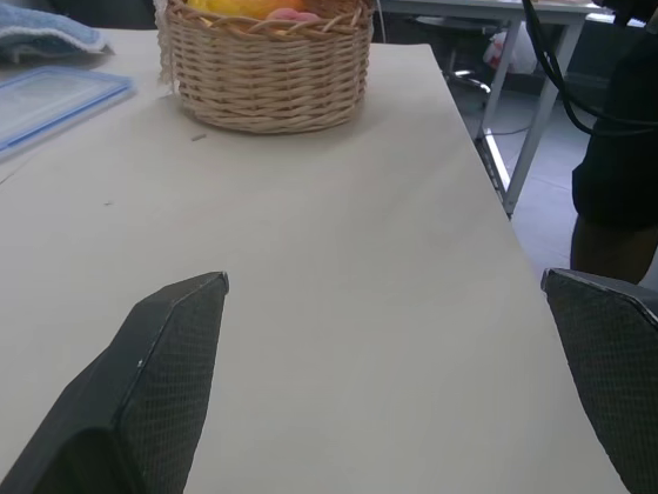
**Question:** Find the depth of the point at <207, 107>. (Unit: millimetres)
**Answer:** 425

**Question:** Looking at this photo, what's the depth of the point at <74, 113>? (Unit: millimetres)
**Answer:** 451

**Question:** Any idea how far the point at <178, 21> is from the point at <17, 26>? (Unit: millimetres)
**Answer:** 281

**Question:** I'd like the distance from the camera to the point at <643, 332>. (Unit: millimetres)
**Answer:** 70

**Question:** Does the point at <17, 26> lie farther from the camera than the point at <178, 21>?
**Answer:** Yep

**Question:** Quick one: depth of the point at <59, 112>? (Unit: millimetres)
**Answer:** 449

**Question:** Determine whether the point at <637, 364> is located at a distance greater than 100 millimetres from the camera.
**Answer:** Nope

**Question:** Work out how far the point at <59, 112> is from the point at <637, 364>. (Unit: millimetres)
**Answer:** 510

